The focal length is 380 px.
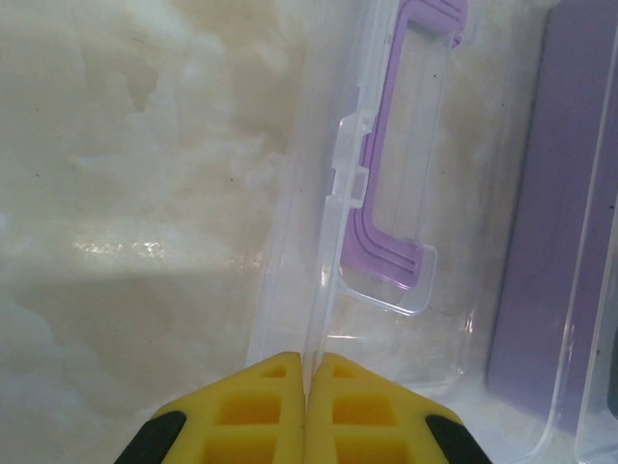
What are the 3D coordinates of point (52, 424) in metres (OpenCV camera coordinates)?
(-0.069, 0.052, 0.104)

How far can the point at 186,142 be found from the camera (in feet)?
0.387

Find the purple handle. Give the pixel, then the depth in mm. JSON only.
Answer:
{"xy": [386, 193], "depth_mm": 166}

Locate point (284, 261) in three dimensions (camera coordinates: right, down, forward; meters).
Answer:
(-0.007, 0.010, 0.142)

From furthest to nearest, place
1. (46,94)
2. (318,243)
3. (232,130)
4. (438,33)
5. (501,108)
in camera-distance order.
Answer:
(501,108), (438,33), (318,243), (232,130), (46,94)

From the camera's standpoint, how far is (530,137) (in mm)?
222

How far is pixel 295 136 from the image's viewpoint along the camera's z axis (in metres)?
0.140

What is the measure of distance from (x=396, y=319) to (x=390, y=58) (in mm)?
115

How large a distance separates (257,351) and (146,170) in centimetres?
7.3

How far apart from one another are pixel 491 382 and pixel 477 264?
2.85 inches

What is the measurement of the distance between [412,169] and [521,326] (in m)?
0.111

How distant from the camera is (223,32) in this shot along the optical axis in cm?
12.1

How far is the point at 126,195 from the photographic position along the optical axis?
11.0 cm

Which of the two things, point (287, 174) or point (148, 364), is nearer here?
point (148, 364)

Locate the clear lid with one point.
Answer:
(319, 291)

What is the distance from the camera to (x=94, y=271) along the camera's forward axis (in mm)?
107

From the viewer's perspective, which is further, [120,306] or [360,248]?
[360,248]

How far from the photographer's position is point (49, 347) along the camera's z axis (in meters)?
0.102

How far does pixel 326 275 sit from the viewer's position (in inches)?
5.99
